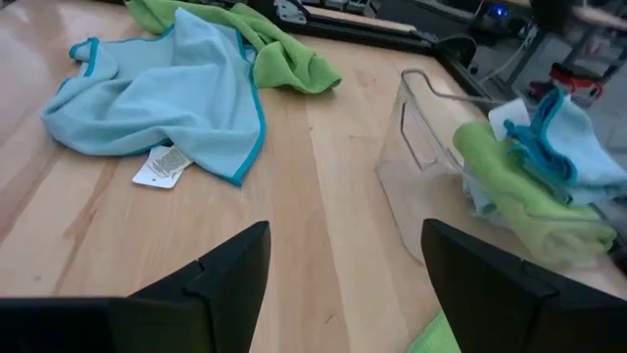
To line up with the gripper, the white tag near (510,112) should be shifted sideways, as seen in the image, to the left.
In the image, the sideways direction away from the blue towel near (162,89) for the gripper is right.
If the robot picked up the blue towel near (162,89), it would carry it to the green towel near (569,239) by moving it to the right in the frame.
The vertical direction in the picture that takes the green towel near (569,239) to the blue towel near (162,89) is up.
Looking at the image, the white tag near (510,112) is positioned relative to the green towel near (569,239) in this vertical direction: up.
